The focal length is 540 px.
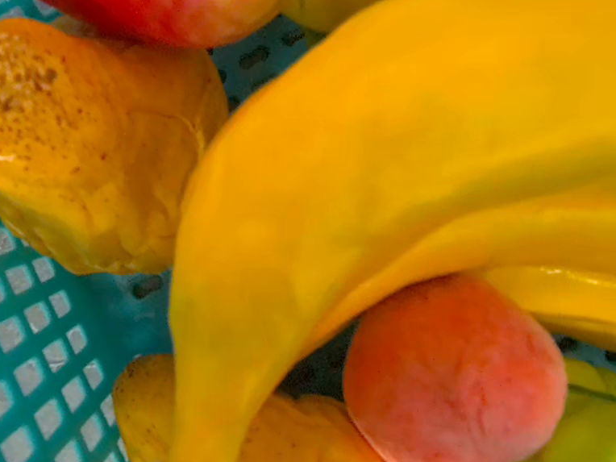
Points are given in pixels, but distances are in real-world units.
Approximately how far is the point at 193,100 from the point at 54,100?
3.9 centimetres

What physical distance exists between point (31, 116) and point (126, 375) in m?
0.076

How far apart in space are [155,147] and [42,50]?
0.095 ft

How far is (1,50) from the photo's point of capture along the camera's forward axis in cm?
8.1

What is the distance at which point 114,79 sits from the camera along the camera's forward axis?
0.097 meters

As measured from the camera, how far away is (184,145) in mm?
115

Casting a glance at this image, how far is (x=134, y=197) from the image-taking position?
4.11 inches

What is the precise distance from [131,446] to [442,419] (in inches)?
2.86

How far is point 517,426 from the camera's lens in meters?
0.113

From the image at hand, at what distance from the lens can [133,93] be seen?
101 millimetres

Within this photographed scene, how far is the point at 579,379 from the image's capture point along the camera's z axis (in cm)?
14.9

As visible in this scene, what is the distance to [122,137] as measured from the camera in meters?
0.097

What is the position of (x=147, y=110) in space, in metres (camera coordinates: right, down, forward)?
(-0.032, -0.023, 0.104)

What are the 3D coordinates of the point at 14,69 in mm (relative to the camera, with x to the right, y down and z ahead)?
(-49, -26, 82)

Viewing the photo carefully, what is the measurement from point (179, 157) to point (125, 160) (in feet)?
0.054

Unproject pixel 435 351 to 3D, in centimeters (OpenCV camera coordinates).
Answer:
(2.3, 2.2, 11.5)

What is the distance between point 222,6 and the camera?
0.092 metres
